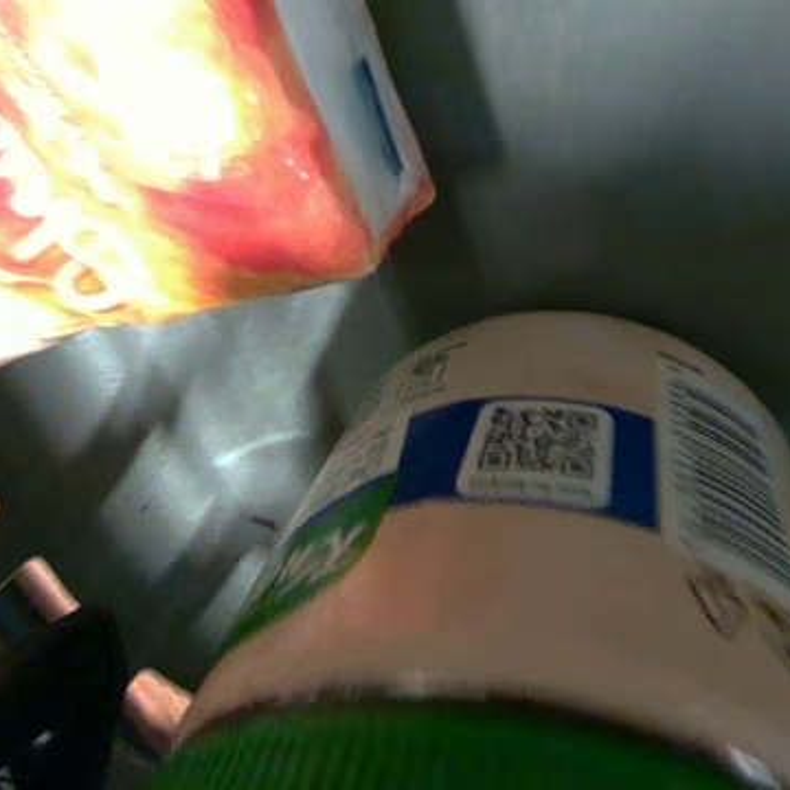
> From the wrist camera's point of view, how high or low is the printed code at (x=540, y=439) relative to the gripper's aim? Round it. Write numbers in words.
up: four centimetres
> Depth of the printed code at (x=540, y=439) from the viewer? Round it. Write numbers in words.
seven centimetres
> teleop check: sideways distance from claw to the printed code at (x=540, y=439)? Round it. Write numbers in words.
right: one centimetre
